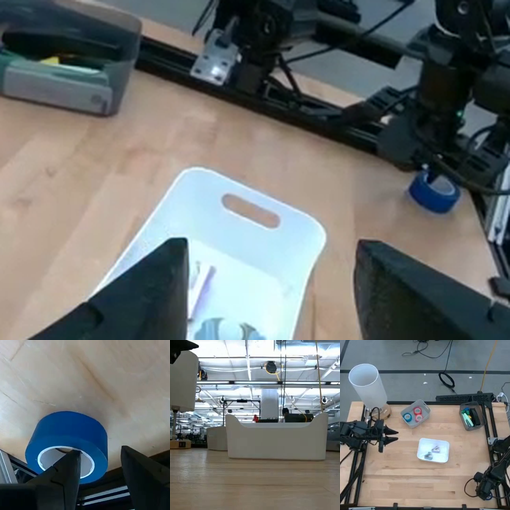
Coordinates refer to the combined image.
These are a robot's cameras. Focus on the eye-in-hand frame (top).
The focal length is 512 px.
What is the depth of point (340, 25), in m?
0.978
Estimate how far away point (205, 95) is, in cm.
73.8
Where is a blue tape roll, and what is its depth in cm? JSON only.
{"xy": [436, 190], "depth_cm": 66.8}
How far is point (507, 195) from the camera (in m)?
0.681
